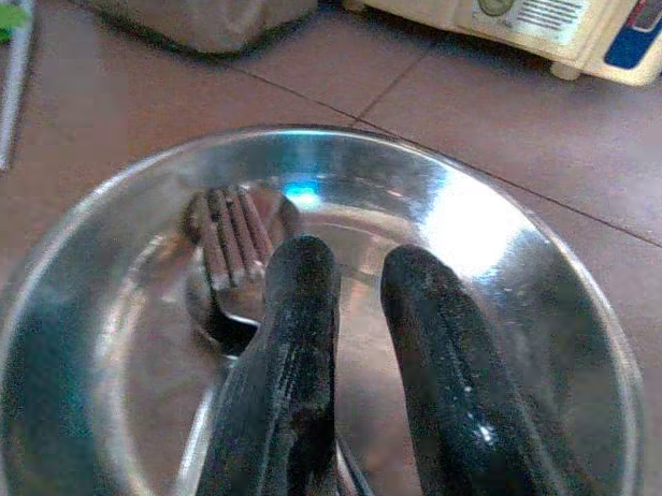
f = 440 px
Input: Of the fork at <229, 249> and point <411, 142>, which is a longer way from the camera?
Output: point <411, 142>
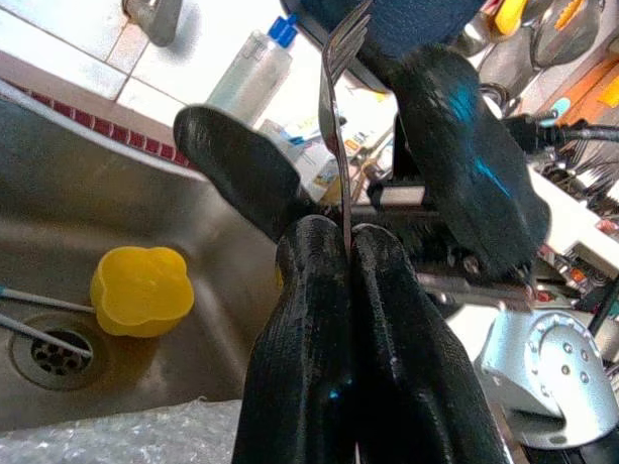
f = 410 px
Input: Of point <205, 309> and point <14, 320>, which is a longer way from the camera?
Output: point <205, 309>
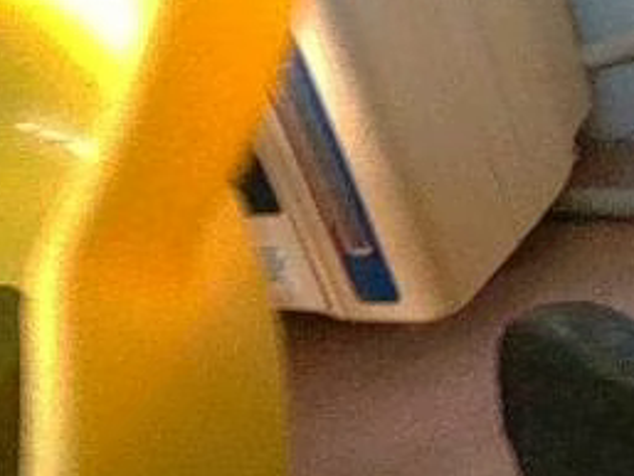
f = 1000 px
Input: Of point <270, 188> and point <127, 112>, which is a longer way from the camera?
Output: point <270, 188>
